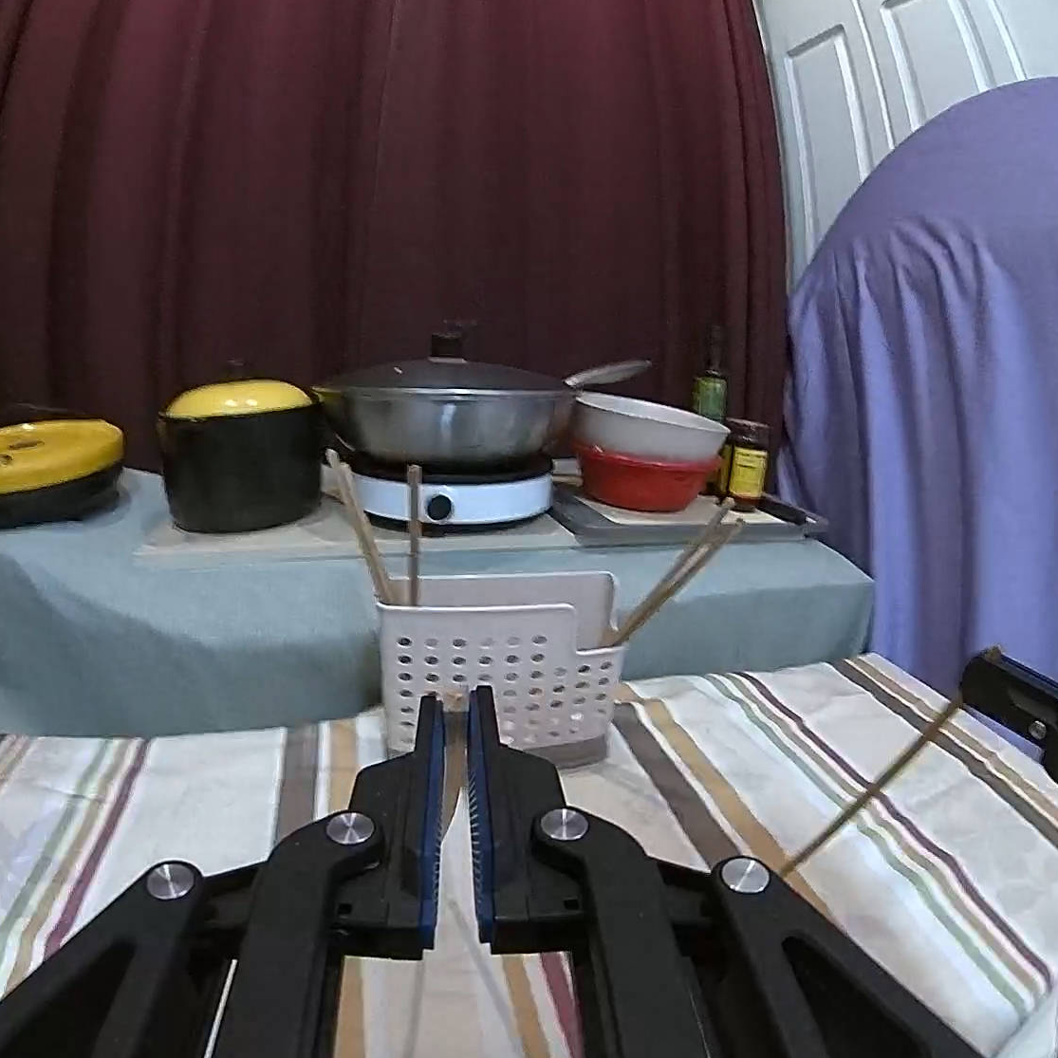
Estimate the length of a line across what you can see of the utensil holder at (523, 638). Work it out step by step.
Physical size ≈ 18.1 cm
Edges: (382, 667), (623, 661)
Size in the image = sqrt((623 - 382)^2 + (667 - 661)^2) = 241 px
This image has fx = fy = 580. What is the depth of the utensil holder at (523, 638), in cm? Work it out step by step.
Distance from the camera = focal length * physical size / size in the image = 580 * 18.1 / 241 = 43.6 cm
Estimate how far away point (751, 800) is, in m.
0.391
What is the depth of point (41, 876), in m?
0.282
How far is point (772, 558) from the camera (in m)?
0.677
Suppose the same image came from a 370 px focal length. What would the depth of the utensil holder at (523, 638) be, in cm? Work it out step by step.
Distance from the camera = focal length * physical size / size in the image = 370 * 18.1 / 241 = 27.8 cm
